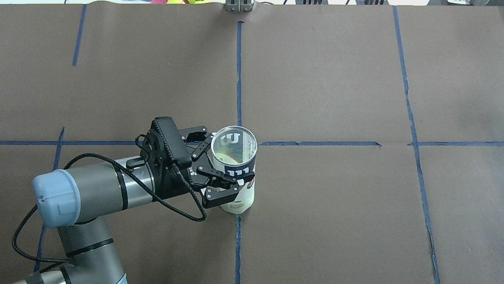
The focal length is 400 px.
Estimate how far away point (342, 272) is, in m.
0.80
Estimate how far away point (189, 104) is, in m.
0.93
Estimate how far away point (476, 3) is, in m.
1.06
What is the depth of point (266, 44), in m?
0.99
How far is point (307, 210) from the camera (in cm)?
84.8
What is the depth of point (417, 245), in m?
0.82
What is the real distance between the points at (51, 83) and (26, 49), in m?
0.13
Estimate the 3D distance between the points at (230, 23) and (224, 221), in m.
0.53
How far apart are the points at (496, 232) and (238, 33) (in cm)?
75.0
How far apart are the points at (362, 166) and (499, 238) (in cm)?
31.3
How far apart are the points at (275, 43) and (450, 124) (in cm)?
46.1
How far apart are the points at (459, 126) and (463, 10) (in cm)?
34.6
